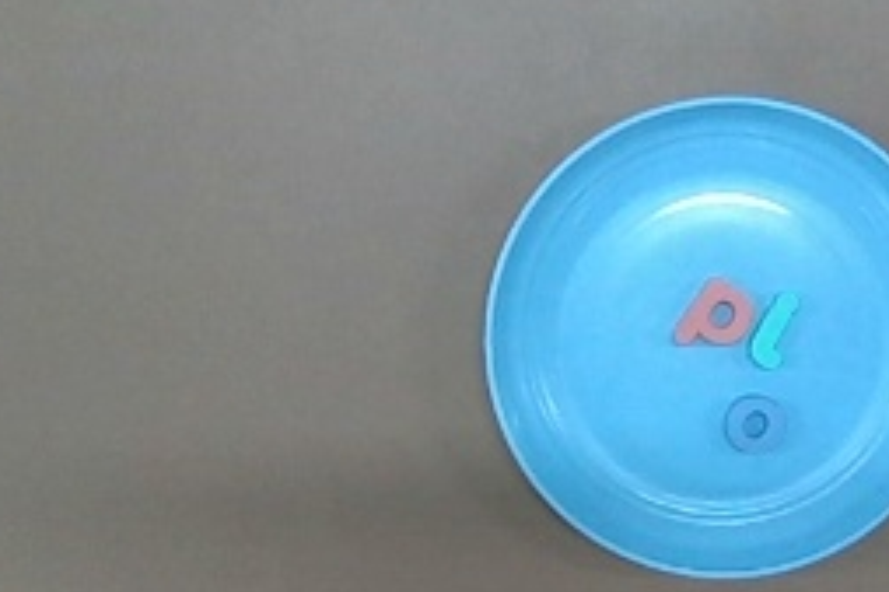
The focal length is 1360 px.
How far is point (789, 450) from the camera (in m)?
0.575
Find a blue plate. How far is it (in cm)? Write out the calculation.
Position in the image: (729, 292)
Edges: (728, 99), (728, 576)
Span in the image = 576 - 99 = 477 px
Actual span ≈ 19.6 cm
Depth = focal length · actual span / span in the image = 1360 · 19.6 / 477 = 55.9 cm
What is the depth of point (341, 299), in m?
0.574
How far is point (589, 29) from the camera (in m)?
0.561
